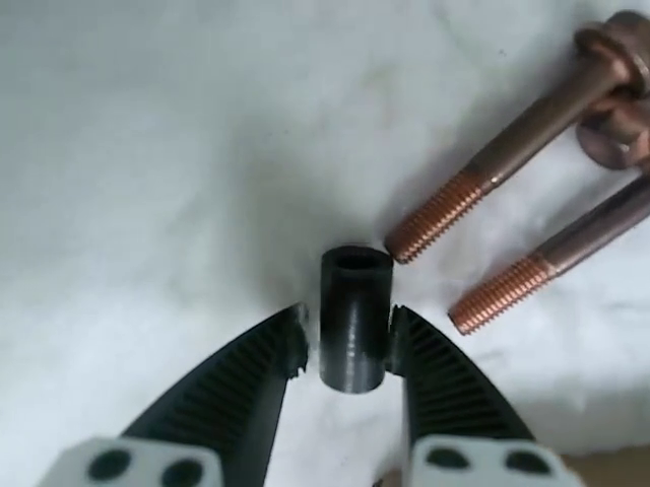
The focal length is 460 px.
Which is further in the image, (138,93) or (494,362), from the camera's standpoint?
(494,362)

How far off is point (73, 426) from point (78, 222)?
0.059 metres

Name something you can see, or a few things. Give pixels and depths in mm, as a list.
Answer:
- black sleeve [355, 305]: 109 mm

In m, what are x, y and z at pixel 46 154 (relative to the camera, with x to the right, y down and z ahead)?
(-0.063, -0.020, 0.101)

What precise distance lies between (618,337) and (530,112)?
8.8cm

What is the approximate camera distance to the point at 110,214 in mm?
108

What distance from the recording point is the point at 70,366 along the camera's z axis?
11.9 centimetres

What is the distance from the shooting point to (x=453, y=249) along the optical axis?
5.06 inches

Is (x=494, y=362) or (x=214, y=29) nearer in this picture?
(x=214, y=29)

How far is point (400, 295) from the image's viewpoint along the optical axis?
5.14 inches

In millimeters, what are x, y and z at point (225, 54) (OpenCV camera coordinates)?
(-24, -42, 101)

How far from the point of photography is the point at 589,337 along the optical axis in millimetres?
150

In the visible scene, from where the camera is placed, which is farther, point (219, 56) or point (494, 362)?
point (494, 362)

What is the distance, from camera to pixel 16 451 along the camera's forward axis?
125 mm

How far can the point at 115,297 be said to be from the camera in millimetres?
115

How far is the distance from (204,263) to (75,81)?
4.9 cm

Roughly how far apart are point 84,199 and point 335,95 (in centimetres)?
6.3

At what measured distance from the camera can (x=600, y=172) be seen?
0.129 m
